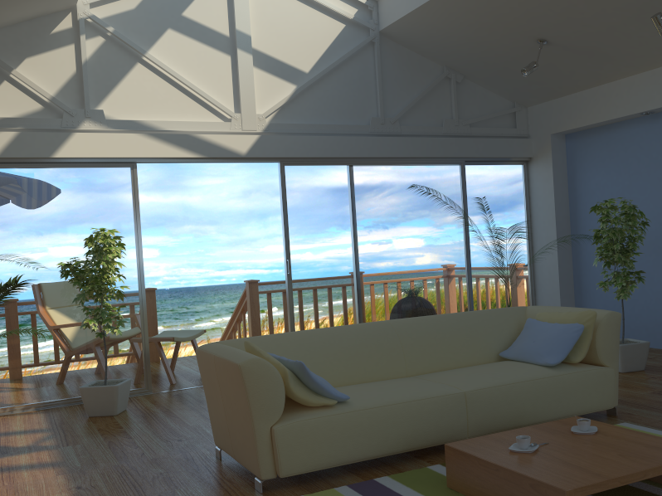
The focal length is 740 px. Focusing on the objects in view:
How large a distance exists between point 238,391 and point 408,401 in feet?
2.87

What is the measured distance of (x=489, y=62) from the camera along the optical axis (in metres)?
7.24

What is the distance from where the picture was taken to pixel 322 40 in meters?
7.08

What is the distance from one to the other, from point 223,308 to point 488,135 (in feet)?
22.7

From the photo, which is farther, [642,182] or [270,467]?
[642,182]

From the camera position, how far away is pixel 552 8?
599 centimetres

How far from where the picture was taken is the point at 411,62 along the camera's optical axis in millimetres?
7492

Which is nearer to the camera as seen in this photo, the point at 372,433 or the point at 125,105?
the point at 372,433

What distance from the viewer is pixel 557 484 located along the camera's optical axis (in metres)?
2.67

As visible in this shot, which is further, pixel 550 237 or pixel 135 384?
pixel 550 237

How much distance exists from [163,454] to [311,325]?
2778 millimetres

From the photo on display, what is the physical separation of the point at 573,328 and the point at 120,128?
4014 millimetres

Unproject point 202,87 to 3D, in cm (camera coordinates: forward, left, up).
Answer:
(659, 114, 142)

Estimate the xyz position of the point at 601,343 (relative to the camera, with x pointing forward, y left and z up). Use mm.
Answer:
(4343, -1623, -576)

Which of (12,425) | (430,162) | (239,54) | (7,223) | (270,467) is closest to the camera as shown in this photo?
(270,467)

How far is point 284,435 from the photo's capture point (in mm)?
3463

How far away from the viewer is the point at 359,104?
7231 mm

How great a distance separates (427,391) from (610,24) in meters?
3.77

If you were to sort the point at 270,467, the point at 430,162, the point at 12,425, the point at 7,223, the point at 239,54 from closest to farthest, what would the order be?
the point at 270,467
the point at 12,425
the point at 7,223
the point at 239,54
the point at 430,162

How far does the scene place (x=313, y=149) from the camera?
6.91 meters

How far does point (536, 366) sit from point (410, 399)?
98 cm

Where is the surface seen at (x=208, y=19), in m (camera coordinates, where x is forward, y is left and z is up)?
(6.63, 1.08, 2.03)

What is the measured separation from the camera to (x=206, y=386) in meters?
4.12
